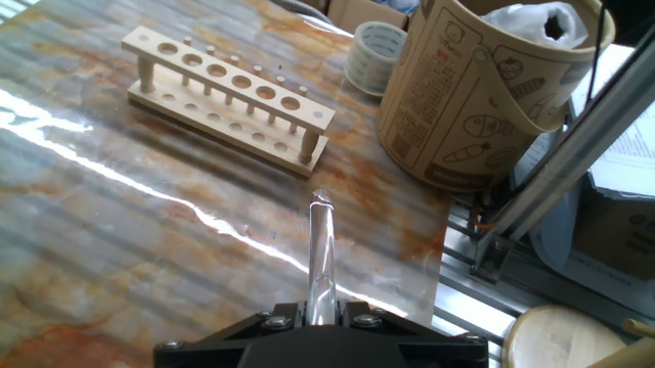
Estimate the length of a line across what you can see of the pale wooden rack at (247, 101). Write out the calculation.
Real size: about 23.3 cm
Opposite edges: (138, 58), (326, 140)
Size in pixels = sqrt((326 - 138)^2 + (140 - 58)^2) = 205 px
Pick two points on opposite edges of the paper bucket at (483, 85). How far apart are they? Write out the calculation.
Real size: about 18.9 cm
Opposite edges: (403, 51), (565, 111)
Size in pixels = sqrt((565 - 403)^2 + (111 - 51)^2) = 173 px
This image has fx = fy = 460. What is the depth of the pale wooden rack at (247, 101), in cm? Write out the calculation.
Depth = focal length * real size / size in pixels = 460 * 23.3 / 205 = 52.3 cm
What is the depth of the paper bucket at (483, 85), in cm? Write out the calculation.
Depth = focal length * real size / size in pixels = 460 * 18.9 / 173 = 50.3 cm
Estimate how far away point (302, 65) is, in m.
0.679
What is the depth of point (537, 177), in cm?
45.2
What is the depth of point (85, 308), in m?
0.392
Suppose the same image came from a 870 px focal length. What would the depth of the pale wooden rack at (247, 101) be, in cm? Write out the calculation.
Depth = focal length * real size / size in pixels = 870 * 23.3 / 205 = 98.9 cm
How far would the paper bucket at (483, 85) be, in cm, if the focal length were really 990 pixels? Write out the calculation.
Depth = focal length * real size / size in pixels = 990 * 18.9 / 173 = 108.2 cm
